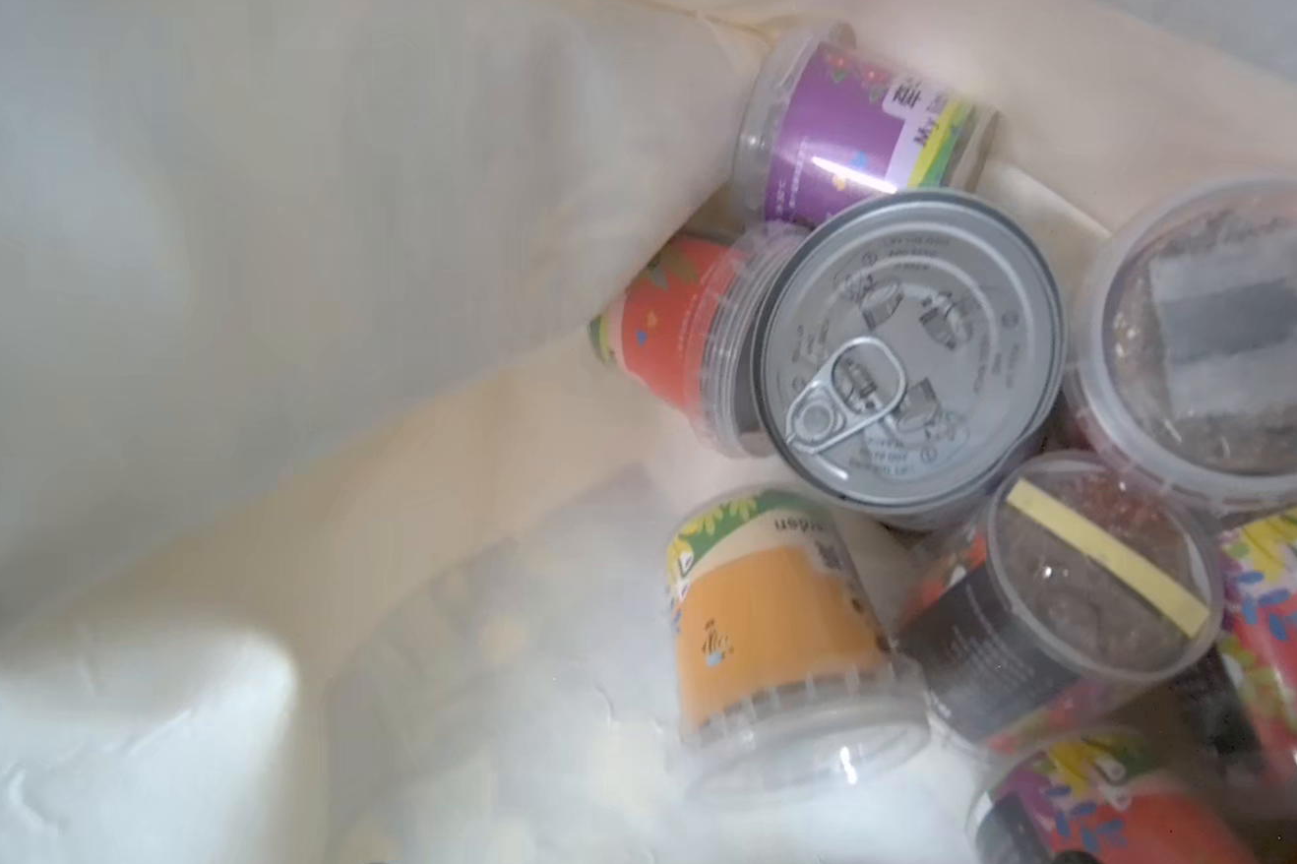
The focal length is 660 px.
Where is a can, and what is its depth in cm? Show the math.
Position in the image: (910, 321)
Edges: (803, 245), (1018, 460)
Span in the image = sqrt((1018 - 803)^2 + (460 - 245)^2) = 304 px
True span: about 7.7 cm
Depth = focal length * true span / span in the image = 660 * 7.7 / 304 = 16.7 cm
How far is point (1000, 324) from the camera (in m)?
0.166
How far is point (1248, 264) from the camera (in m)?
0.154
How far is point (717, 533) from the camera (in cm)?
19.1
